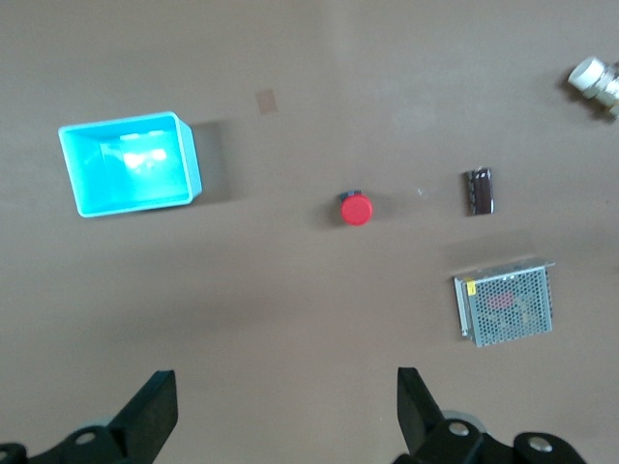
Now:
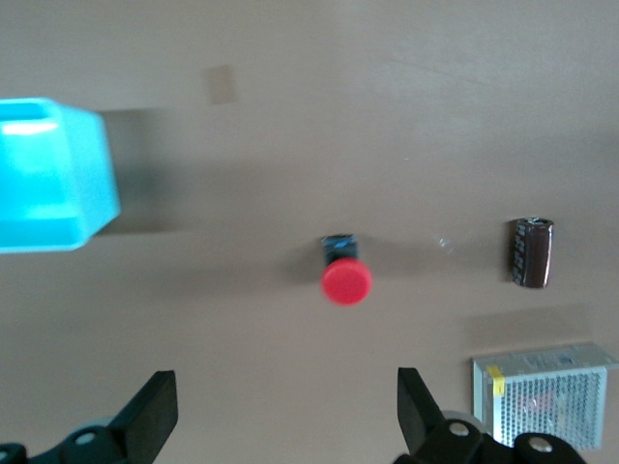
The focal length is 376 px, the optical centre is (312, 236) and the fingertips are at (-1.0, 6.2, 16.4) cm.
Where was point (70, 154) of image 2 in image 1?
[183, 148]
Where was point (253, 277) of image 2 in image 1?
[295, 225]
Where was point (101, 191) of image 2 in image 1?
[195, 174]
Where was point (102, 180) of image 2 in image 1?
[195, 167]
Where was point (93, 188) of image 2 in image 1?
[192, 170]
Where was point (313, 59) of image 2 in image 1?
[323, 80]
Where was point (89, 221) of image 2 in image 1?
[192, 189]
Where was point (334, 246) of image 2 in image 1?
[346, 194]
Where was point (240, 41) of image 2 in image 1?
[276, 73]
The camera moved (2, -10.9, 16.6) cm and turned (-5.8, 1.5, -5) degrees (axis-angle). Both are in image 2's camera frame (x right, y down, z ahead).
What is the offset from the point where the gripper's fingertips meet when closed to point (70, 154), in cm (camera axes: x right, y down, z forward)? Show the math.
Match in image 1: (183, 148)
Lens distortion: small
Corrected for the turn = (183, 148) rotated by (5.8, -1.5, 5) degrees = (178, 94)
Shift in x = 178 - 70 = 108 px
Pixels from centre = 178 - 312 = -134 px
Depth = (focal length × move right - pixels from centre × move ahead) / shift = (376 × 2 - (-134) × 16.6) / 108 = (752 - (-2224.4)) / 108 = 2976.4 / 108 = 27.6 cm
Right of the camera ≈ -18.0 cm
Down from the camera ≈ -6.1 cm
From the fingertips = (right, down, depth) - fingertips = (-18.0, -6.1, 27.6) - (-1.0, 6.2, 16.4) = (-17.0, -12.3, 11.2) cm
Between the fingers? no
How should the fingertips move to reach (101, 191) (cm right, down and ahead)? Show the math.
Match in image 1: (195, 174)
Lens distortion: small
Corrected for the turn = (195, 174) rotated by (5.8, -1.5, 5) degrees = (189, 123)
Shift in x = 189 - 101 = 88 px
Pixels from centre = 189 - 312 = -123 px
Depth = (focal length × move right - pixels from centre × move ahead) / shift = (376 × 2 - (-123) × 16.6) / 88 = (752 - (-2041.8)) / 88 = 2793.8 / 88 = 31.7 cm
Right of the camera ≈ -18.0 cm
Down from the camera ≈ -3.8 cm
From the fingertips = (right, down, depth) - fingertips = (-18.0, -3.8, 31.7) - (-1.0, 6.2, 16.4) = (-17.0, -10.0, 15.3) cm
Between the fingers? no
